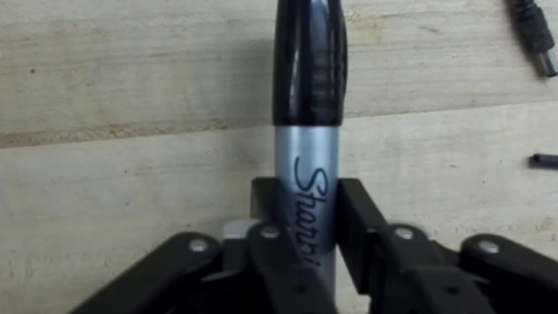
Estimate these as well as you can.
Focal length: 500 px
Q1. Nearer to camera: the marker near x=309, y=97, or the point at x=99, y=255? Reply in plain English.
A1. The marker near x=309, y=97 sits closer.

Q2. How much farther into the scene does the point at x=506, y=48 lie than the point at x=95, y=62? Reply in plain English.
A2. By about 4.2 cm.

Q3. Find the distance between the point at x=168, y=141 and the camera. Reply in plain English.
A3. About 20.1 cm from the camera.

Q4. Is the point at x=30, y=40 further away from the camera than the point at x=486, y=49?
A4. no

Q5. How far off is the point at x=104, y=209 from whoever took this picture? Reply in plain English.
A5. It's roughly 19.9 cm from the lens.

